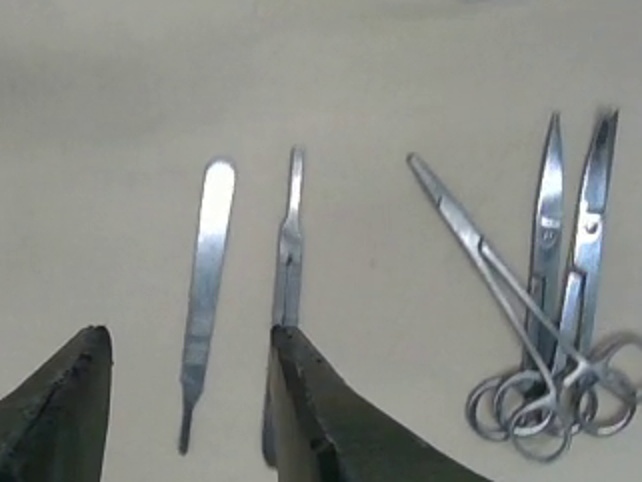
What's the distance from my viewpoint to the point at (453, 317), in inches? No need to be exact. About 13 in.
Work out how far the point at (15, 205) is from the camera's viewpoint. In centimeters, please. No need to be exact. 28 cm or so.
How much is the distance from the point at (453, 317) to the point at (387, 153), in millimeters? Roughly 73 mm in a straight line.
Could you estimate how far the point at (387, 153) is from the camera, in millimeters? Approximately 292 mm.
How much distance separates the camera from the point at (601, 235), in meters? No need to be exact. That's 0.31 m.
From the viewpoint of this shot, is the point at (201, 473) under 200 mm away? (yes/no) no
